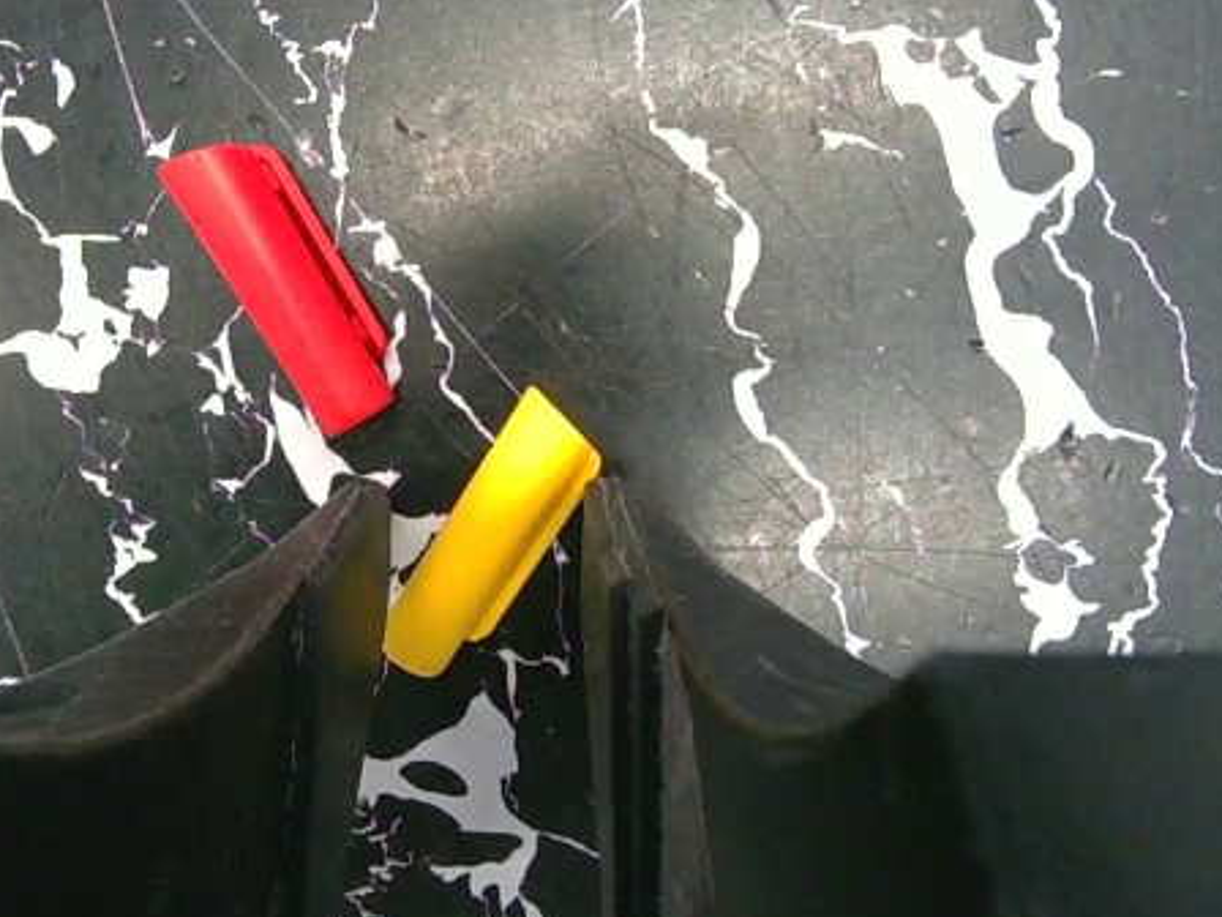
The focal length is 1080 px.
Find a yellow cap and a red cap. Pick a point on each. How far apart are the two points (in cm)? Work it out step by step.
Yellow cap: pixel (535, 470), depth ≈ 14.3 cm
Red cap: pixel (241, 197), depth ≈ 13.8 cm
Difference across the image ≈ 5.2 cm
Depth difference = 14.3 - 13.8 = 0.5 cm
Straight-line distance = √(difference across the image² + depth difference²) = √(5.2² + 0.5²) = 5.2 cm
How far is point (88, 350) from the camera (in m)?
0.151
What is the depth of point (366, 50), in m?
0.146
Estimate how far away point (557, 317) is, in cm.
15.0
